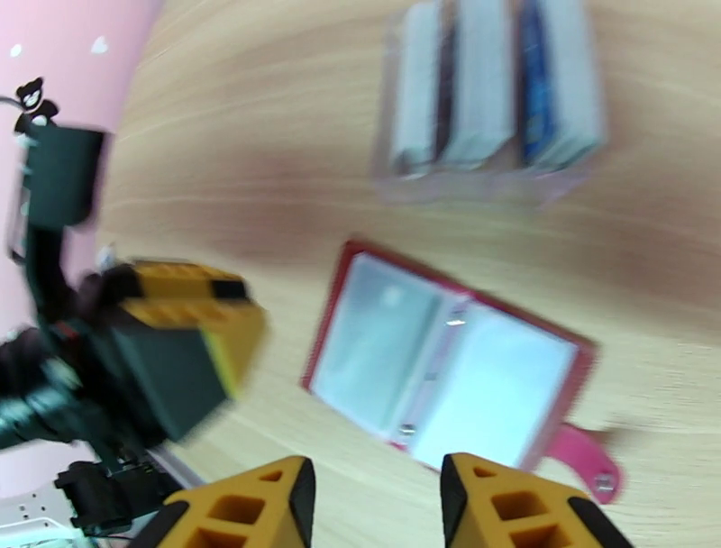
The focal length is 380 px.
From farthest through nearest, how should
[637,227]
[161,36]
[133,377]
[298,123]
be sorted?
1. [161,36]
2. [298,123]
3. [637,227]
4. [133,377]

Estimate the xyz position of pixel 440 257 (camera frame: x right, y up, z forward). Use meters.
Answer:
(0.037, 0.014, 0.205)

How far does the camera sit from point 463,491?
0.069 metres

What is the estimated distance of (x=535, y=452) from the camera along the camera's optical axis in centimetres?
17.4

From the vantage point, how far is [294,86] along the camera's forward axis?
0.853ft

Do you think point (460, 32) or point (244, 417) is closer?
point (460, 32)

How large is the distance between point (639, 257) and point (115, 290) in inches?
10.13

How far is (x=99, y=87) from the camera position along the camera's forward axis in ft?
1.427

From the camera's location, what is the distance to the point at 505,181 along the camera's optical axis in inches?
7.35

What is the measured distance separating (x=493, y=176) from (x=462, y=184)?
0.70 inches

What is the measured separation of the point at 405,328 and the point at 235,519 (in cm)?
14.7

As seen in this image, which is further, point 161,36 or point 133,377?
point 161,36

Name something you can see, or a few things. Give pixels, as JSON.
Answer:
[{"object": "clear slotted plastic rack", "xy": [469, 187]}]

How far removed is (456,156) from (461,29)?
5.8 cm

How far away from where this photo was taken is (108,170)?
17.84 inches

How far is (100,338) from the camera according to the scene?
0.114m

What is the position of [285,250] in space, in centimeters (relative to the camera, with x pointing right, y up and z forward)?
(-6.1, 2.3, 25.9)

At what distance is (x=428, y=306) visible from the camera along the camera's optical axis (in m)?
0.200
